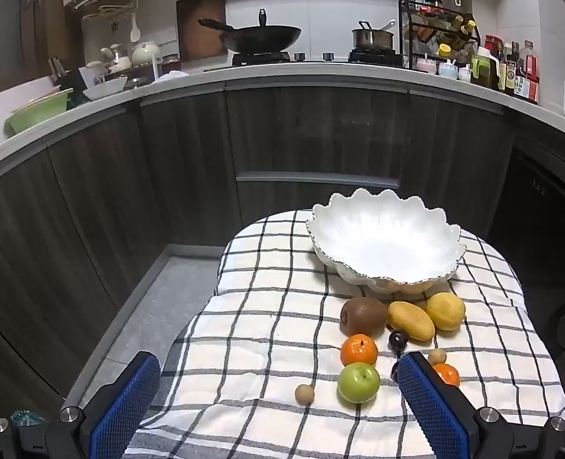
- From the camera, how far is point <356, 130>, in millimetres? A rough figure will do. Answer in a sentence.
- From the viewpoint of this photo, point <356, 130> is 895 millimetres away.
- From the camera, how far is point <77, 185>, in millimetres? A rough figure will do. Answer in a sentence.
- From the viewpoint of this photo, point <77, 185> is 727 millimetres away.
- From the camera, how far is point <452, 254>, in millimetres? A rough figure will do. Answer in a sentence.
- From the viewpoint of this photo, point <452, 254> is 445 millimetres away.
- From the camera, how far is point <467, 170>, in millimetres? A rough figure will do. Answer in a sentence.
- From the viewpoint of this photo, point <467, 170> is 867 millimetres away.
